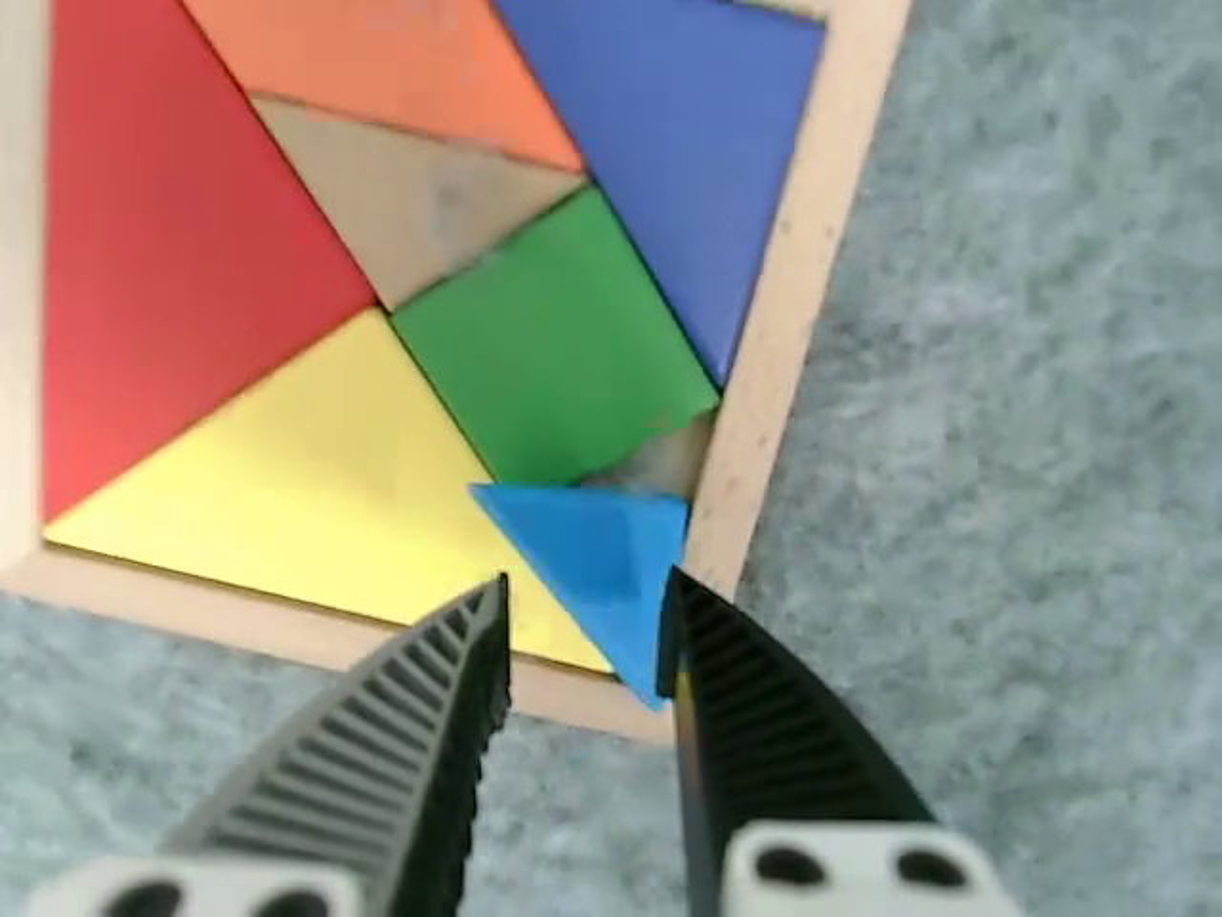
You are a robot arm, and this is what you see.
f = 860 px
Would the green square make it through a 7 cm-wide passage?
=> Yes.
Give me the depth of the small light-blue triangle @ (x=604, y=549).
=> Roughly 13.6 cm.
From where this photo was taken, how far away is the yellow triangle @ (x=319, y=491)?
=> Its depth is about 13.6 cm.
